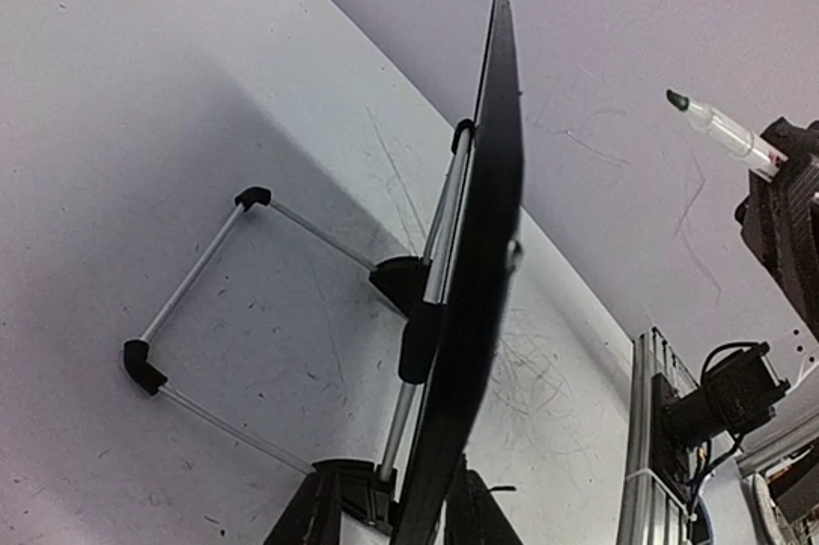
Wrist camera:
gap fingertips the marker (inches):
4.9
